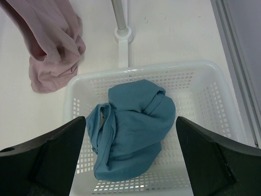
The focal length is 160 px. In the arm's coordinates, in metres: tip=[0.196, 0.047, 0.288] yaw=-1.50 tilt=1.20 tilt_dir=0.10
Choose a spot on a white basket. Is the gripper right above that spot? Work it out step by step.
White basket: at (204, 81)
Spot straight below the gripper: (139, 139)
Error right in the picture ≈ 0.159 m
Error up in the picture ≈ 0.131 m
Picture right, in the arm's axes = (cos(yaw), sin(yaw)) = (cos(-1.50), sin(-1.50)) = (0.071, -0.997)
Picture up, in the arm's axes = (-sin(yaw), cos(yaw)) = (0.997, 0.071)
Move = error right · picture right + error up · picture up = 0.159 · (0.071, -0.997) + 0.131 · (0.997, 0.071) = (0.142, -0.149) m
Goal = tip + move = (0.196, 0.047) + (0.142, -0.149) = (0.338, -0.102) m
Length of the move = √(0.142² + (-0.149)²) = 0.206 m
Lined up (within 0.02 m)? 0.206 ≥ 0.02, so no
